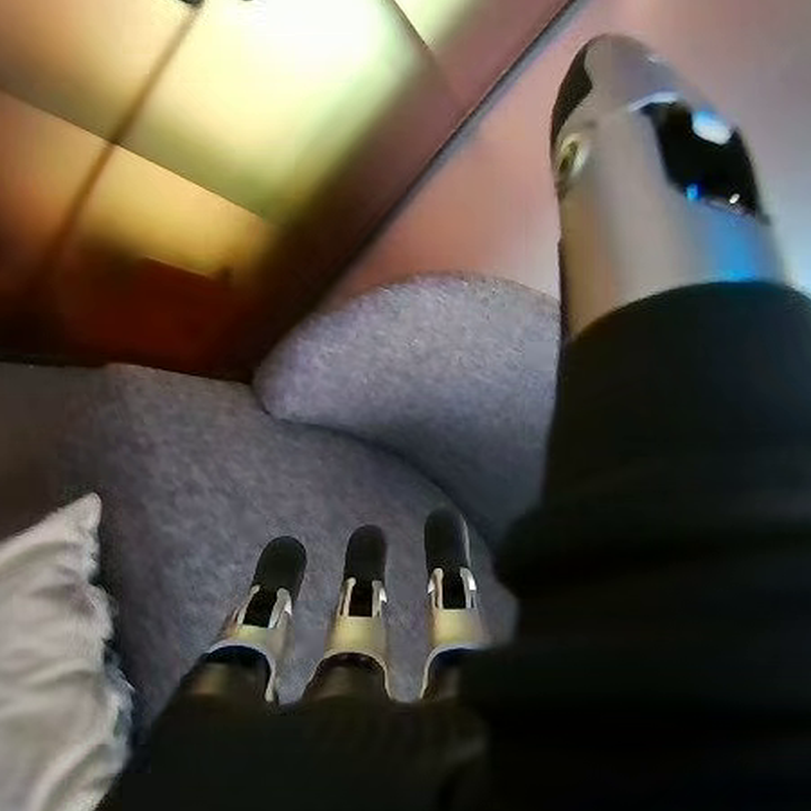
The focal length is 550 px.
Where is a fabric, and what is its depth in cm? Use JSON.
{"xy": [432, 367], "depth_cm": 76.6}
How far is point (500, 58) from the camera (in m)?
1.074
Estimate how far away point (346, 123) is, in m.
0.974
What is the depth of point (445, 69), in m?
1.013
